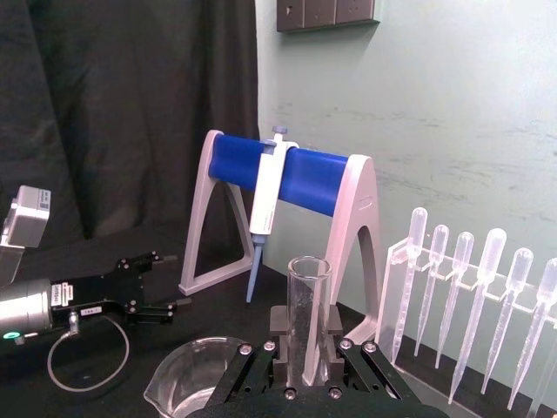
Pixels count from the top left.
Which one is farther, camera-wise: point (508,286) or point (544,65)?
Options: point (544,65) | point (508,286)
point (544,65)
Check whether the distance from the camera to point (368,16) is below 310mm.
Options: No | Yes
No
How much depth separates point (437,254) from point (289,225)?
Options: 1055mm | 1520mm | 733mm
733mm
